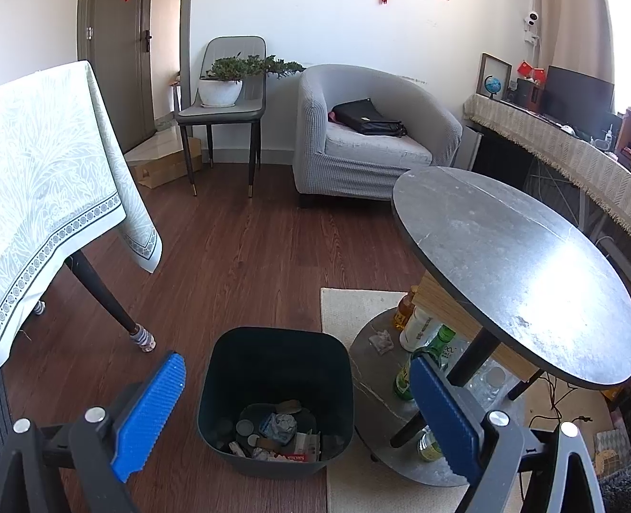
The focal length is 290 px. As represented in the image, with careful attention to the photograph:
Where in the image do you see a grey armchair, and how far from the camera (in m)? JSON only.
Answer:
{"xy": [376, 150], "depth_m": 1.138}

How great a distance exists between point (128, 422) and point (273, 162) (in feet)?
6.093

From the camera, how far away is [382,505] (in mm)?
450

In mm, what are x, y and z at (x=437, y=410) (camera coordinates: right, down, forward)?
(42, 51, 83)

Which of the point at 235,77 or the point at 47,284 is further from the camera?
the point at 235,77

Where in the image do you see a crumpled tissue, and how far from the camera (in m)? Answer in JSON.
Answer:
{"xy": [380, 341], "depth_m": 0.658}

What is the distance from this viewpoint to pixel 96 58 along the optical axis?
1.292 m

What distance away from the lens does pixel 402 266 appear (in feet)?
3.648

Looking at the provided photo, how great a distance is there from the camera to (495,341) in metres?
0.260

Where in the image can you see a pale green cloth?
(2, 206)

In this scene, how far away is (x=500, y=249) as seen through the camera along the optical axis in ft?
1.014

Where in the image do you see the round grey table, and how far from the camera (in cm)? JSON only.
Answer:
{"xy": [511, 262], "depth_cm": 29.1}

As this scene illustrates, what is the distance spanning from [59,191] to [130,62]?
7.843 feet

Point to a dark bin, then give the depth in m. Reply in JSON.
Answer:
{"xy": [276, 367], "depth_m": 0.540}

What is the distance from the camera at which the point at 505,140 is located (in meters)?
1.390

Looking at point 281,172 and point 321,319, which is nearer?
point 321,319

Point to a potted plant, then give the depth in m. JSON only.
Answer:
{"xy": [225, 81], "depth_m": 1.140}

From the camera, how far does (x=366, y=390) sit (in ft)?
1.818

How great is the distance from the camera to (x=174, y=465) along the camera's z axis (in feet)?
1.536

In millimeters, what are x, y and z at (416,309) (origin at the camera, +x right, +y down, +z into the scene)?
(217, 110, 592)

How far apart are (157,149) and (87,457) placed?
8.086 feet

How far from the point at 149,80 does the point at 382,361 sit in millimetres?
2871

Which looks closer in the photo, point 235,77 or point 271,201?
point 235,77
